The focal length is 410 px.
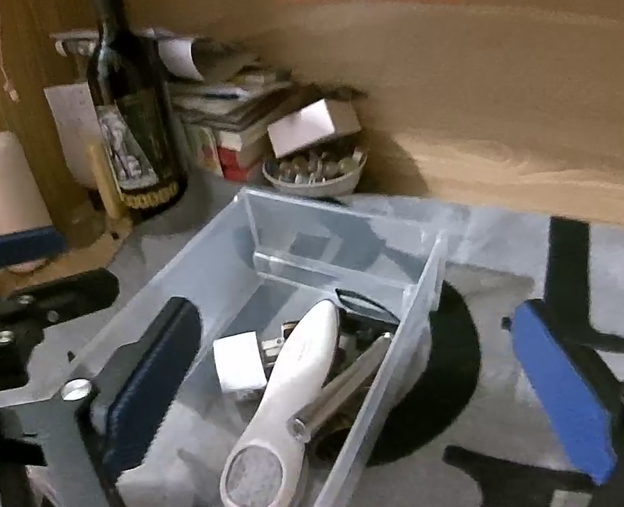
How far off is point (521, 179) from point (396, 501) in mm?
332

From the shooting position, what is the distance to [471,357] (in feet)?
0.867

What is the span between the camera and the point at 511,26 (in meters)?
0.296

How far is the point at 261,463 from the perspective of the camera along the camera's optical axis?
19.0cm

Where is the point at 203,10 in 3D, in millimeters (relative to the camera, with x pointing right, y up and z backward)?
(-144, 297, -439)

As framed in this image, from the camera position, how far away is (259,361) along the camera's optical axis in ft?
0.801

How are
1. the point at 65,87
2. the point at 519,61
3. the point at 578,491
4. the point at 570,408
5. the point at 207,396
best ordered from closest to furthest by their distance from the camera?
the point at 570,408
the point at 578,491
the point at 207,396
the point at 519,61
the point at 65,87

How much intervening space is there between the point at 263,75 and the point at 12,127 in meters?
0.318

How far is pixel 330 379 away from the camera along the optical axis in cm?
23.7

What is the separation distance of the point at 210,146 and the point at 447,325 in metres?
0.287

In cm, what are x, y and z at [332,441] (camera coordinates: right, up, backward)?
(0.9, -10.6, -21.5)

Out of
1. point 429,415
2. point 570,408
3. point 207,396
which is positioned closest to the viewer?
point 570,408

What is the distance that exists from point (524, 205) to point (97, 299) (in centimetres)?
40.2

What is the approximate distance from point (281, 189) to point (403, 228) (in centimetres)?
17.0

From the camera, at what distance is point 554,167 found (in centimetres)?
35.7

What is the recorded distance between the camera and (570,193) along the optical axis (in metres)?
0.362

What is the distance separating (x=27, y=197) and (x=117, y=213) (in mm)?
120

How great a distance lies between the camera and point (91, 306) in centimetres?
16.7

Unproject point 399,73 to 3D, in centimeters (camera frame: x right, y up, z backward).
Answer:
(8.7, 18.1, -37.9)

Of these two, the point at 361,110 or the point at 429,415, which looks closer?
the point at 429,415

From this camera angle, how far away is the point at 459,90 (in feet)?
1.183

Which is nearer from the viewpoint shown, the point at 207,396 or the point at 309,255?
the point at 207,396
